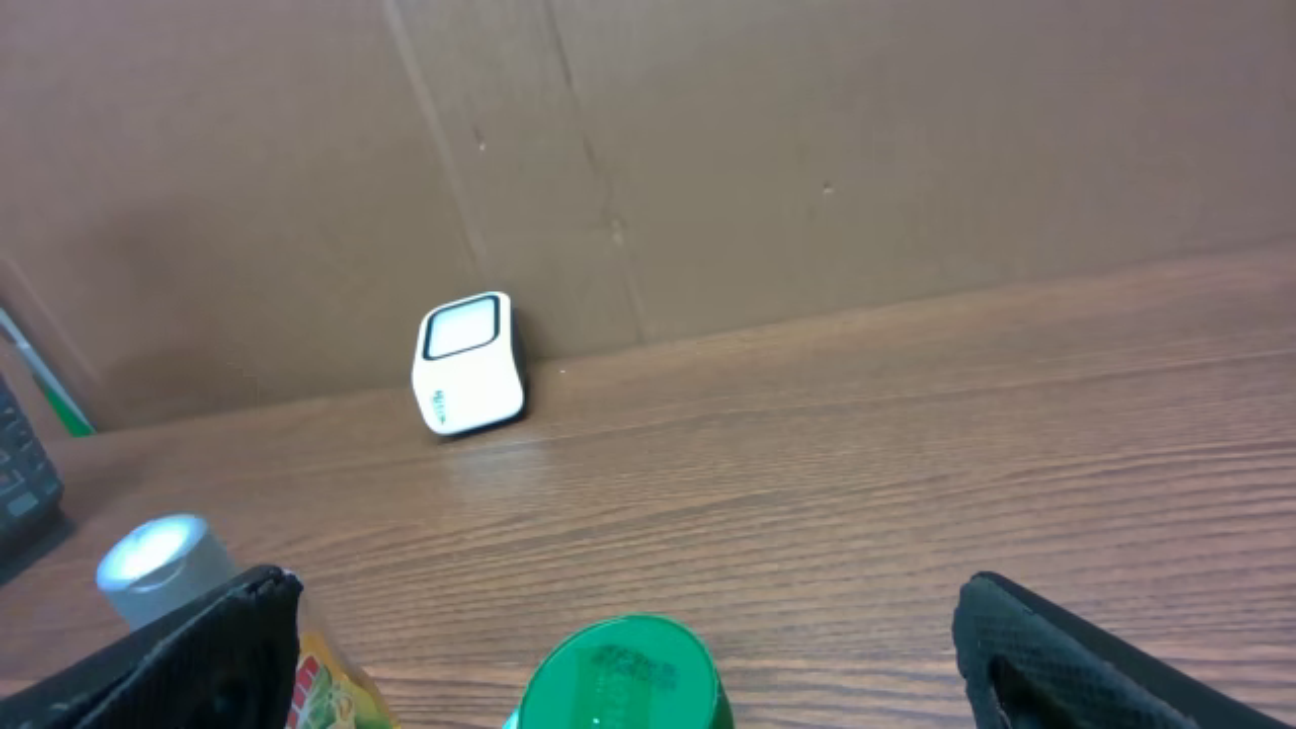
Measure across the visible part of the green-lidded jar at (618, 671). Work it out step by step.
Real size ≈ 6.0 cm
Edge pixels: (537, 671), (715, 671)
Size in the image = 715 - 537 = 178 px
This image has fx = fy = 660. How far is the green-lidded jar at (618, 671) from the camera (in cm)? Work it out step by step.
Depth = focal length · real size / size in the image = 660 · 6.0 / 178 = 22.2 cm
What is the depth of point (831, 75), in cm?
52.2
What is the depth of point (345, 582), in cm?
43.3
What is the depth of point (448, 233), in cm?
65.2
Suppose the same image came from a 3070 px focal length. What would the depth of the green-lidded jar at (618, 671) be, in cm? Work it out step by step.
Depth = focal length · real size / size in the image = 3070 · 6.0 / 178 = 103.5 cm
